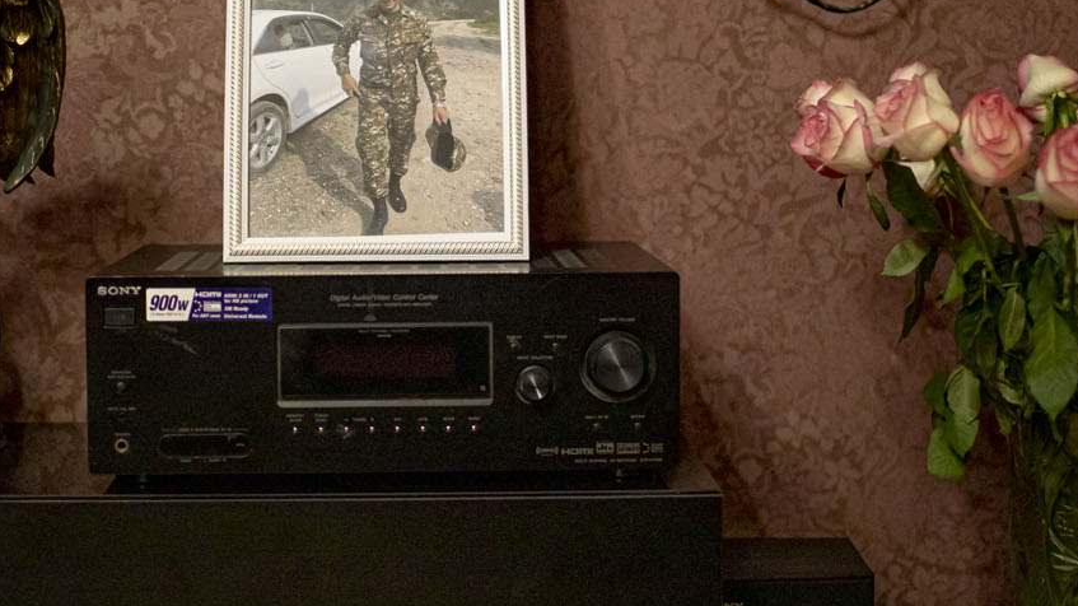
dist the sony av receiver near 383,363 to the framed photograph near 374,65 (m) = 0.25
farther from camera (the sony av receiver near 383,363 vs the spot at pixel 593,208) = spot at pixel 593,208
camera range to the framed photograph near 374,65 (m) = 1.37
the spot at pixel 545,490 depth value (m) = 1.23
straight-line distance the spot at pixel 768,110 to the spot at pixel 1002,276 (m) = 0.30
